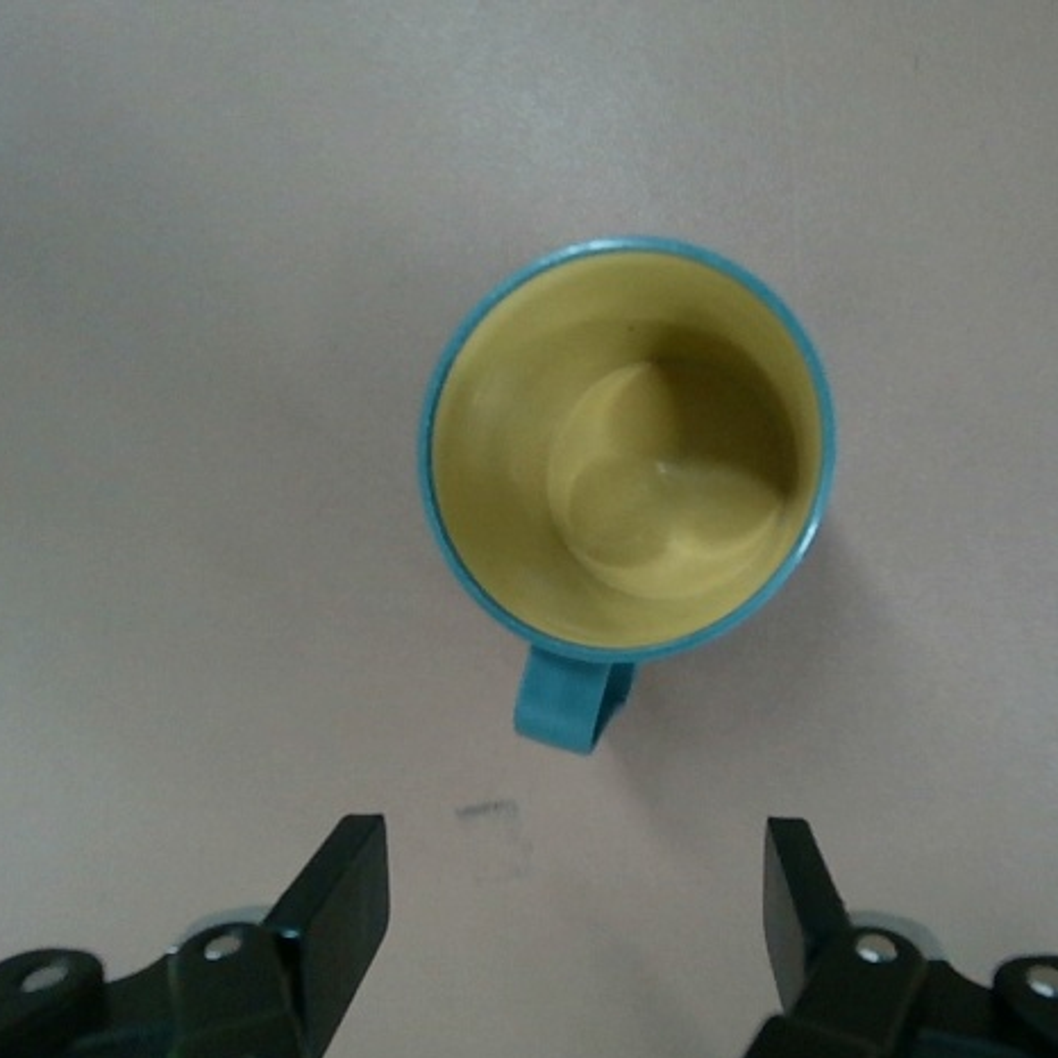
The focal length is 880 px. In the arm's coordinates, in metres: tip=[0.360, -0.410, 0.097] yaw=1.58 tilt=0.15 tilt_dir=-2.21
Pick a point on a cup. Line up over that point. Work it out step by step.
Cup: at (627, 455)
Going straight down, the gripper lands at: (638, 760)
Gap right in the picture ≈ -0.001 m
Gap up in the picture ≈ 0.092 m
Picture right, in the arm's axes = (cos(yaw), sin(yaw)) = (cos(1.58), sin(1.58)) = (-0.009, 1.000)
Picture up, in the arm's axes = (-sin(yaw), cos(yaw)) = (-1.000, -0.009)
Move = gap right × picture right + gap up × picture up = -0.001 × (-0.009, 1.000) + 0.092 × (-1.000, -0.009) = (-0.092, -0.002) m
New position = tip + move = (0.360, -0.410) + (-0.092, -0.002) = (0.268, -0.412) m
Length of the move = √((-0.092)² + (-0.002)²) = 0.092 m
Lined up before the move (within 0.02 m)? 0.092 ≥ 0.02, so no
